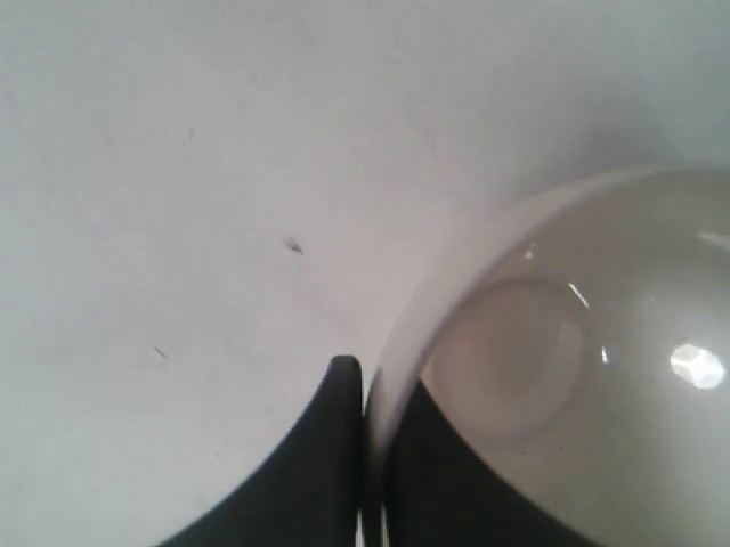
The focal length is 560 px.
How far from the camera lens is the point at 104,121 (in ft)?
0.434

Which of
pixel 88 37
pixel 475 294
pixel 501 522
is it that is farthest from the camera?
pixel 475 294

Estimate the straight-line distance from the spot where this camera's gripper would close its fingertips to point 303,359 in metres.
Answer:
0.036

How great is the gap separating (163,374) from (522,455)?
96 mm

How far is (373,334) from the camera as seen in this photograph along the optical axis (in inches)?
6.07

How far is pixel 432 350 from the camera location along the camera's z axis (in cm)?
15.0

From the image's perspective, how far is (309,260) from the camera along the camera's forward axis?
0.148m

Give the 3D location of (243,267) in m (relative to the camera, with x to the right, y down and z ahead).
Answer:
(-0.031, 0.005, 0.144)

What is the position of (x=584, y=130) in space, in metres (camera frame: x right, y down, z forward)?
(0.065, -0.035, 0.166)

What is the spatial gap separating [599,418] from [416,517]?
0.106m

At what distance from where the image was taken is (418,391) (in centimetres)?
9.9

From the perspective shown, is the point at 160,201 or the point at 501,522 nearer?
the point at 501,522

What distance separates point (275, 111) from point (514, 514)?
0.108 m

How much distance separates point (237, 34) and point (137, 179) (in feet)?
0.141

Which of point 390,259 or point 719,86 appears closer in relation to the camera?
point 390,259

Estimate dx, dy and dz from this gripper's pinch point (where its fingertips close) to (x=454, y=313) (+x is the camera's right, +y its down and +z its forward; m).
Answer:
(0.023, -0.014, 0.030)

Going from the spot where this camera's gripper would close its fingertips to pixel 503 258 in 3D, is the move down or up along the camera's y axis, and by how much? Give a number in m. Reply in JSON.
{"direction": "up", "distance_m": 0.029}

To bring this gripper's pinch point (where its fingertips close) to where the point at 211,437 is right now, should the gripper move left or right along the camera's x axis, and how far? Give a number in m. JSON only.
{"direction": "left", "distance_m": 0.041}

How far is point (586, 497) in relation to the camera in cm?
14.9

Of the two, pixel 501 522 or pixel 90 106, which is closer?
pixel 501 522

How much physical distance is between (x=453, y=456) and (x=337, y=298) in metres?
0.076

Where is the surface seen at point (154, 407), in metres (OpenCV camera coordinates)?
(-0.052, 0.040, 0.141)

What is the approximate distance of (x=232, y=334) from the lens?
0.475ft

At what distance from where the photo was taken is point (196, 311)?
0.466ft

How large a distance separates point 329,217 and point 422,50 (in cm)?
5.1

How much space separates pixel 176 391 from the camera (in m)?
0.142

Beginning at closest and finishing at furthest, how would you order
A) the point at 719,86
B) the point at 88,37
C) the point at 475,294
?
the point at 88,37, the point at 475,294, the point at 719,86
